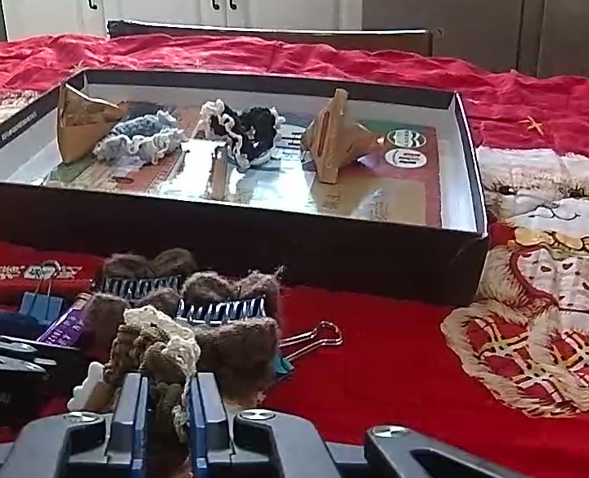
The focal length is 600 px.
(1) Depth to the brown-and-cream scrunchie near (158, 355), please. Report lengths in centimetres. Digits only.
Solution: 14.6
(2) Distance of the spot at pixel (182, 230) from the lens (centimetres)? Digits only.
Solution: 30.6
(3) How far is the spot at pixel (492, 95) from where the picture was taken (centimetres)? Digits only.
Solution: 57.7
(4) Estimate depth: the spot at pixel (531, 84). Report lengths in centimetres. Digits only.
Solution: 59.9
